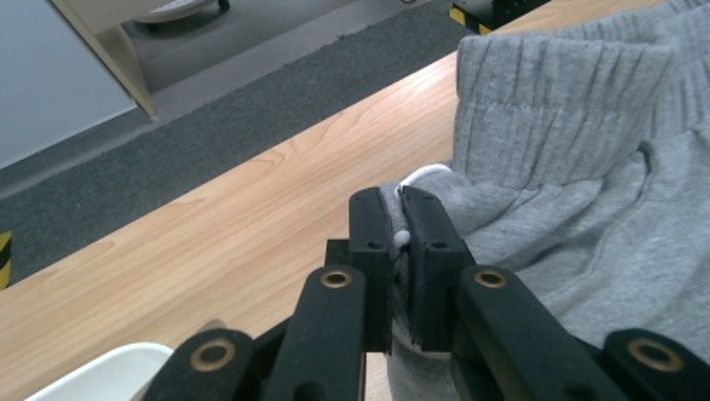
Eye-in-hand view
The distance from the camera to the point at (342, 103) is 1237 mm.
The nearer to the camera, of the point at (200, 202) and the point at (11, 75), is the point at (200, 202).
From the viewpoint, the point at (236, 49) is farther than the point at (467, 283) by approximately 1426 mm.
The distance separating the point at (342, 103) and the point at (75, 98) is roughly 866 mm.
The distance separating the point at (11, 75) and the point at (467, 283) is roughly 1495 mm.
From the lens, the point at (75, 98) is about 1202 mm away.
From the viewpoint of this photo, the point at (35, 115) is 1196 mm away.
